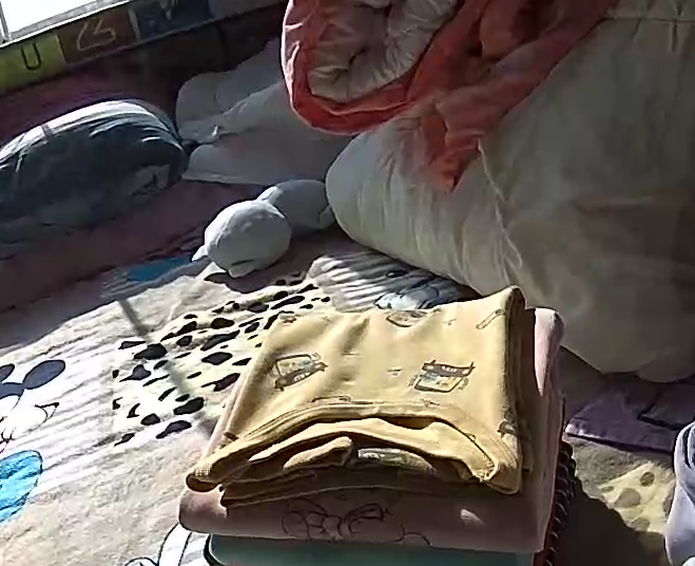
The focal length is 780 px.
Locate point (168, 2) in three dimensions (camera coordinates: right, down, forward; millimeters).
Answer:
(-391, -615, 1605)

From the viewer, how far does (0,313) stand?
1.204 meters

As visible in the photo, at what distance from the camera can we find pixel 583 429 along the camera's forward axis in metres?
0.587

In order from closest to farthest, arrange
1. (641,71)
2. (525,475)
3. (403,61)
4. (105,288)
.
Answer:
1. (525,475)
2. (641,71)
3. (403,61)
4. (105,288)

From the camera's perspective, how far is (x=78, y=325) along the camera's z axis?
1059 millimetres

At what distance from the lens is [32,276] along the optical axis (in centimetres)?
122.7

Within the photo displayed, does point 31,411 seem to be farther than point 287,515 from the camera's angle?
Yes

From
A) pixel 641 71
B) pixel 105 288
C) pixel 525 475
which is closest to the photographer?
pixel 525 475

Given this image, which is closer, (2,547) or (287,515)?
(287,515)

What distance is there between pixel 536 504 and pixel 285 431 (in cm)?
13.9

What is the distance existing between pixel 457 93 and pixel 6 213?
2.717 feet

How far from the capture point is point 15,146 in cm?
130.9

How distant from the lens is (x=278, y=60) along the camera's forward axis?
1.529m

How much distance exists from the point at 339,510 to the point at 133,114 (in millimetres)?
1109

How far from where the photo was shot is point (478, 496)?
0.355 m

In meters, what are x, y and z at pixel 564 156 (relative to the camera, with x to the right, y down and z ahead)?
(0.183, -0.111, 0.651)

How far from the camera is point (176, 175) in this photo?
129.7cm

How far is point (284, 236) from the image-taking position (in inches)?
41.48

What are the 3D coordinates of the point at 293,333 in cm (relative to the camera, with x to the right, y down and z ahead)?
(-3.4, 3.1, 49.6)

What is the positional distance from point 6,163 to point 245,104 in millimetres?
431

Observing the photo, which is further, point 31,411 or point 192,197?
point 192,197

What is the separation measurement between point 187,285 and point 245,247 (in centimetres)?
10.0

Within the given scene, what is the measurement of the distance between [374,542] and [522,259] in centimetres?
33.9
